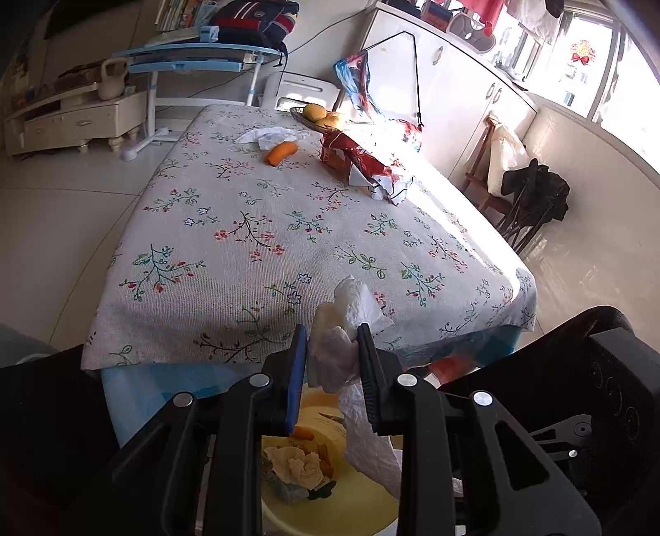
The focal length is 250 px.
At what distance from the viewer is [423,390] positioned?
0.071 m

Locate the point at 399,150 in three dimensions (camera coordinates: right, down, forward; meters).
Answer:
(0.159, -0.262, 0.509)

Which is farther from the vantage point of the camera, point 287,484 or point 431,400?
point 287,484

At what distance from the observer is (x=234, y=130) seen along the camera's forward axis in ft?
1.077

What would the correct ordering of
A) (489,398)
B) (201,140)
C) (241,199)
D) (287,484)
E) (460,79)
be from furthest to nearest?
1. (460,79)
2. (287,484)
3. (201,140)
4. (241,199)
5. (489,398)

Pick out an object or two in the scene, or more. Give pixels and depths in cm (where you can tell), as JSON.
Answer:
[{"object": "white cabinet", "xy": [454, 95], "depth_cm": 102.2}, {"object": "red wrapper", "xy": [363, 165], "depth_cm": 26.7}, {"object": "floral cloth", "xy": [256, 231], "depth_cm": 18.9}, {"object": "blue desk", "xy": [194, 58]}, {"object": "crumpled white tissue", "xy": [345, 330], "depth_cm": 11.6}, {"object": "yellow trash bin", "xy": [330, 511]}]

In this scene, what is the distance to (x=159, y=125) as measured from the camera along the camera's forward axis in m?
1.143

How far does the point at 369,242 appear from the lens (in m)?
0.226

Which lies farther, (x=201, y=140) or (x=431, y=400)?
(x=201, y=140)

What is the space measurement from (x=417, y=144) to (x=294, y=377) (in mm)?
1398

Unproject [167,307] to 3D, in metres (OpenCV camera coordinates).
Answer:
(-0.093, 0.023, 0.125)

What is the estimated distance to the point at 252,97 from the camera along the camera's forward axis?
1.015 metres

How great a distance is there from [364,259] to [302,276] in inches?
2.28

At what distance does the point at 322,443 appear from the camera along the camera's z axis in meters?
0.428

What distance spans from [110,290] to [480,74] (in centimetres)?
164.9

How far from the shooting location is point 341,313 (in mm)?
125

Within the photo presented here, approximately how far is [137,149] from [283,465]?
1.471 m

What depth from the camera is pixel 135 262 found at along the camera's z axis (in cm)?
13.1
